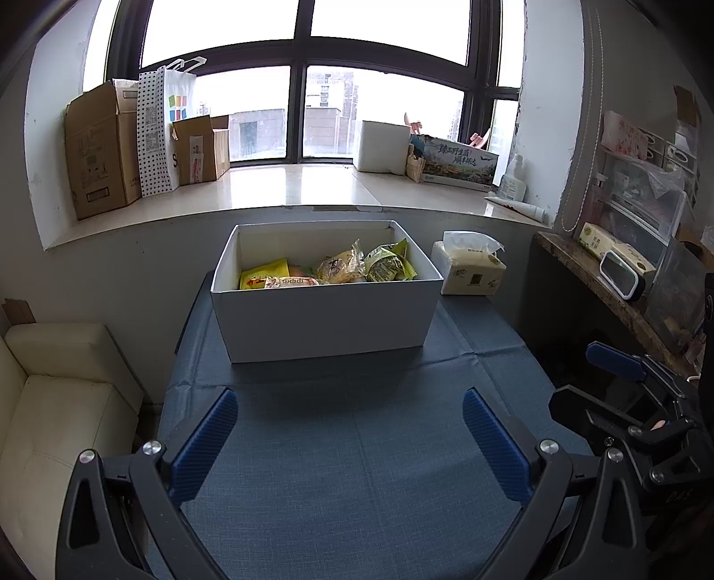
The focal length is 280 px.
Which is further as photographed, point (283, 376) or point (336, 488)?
point (283, 376)

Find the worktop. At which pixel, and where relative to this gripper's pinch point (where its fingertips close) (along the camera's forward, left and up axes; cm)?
[357, 446], offset (14.8, -0.6, -11.8)

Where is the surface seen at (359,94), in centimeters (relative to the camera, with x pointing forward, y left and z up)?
(80.9, -2.7, 81.9)

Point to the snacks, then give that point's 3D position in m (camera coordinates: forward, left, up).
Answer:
[339,270], at (0.423, 0.020, 0.060)

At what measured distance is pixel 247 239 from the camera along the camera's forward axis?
0.451 metres

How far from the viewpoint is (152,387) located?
731 millimetres

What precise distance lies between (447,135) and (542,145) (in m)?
0.477

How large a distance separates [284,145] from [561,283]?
1.166 m

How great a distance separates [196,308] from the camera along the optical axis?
0.435m

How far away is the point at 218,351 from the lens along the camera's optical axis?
0.365 m

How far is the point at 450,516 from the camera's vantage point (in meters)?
0.212

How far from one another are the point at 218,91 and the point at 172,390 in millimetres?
1022

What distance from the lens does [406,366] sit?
379 millimetres

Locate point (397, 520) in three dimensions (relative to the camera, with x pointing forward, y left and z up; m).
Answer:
(0.211, -0.045, -0.211)

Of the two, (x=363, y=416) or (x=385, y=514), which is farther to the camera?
(x=363, y=416)

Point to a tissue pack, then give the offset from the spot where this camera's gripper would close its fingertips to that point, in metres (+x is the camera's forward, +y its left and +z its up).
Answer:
(473, 272), offset (0.363, -0.236, 0.106)

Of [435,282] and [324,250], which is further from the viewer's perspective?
[324,250]

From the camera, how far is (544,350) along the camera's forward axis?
42.09 inches

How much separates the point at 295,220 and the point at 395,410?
39.2cm

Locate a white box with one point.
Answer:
[326, 321]

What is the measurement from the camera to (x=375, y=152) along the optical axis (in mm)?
785
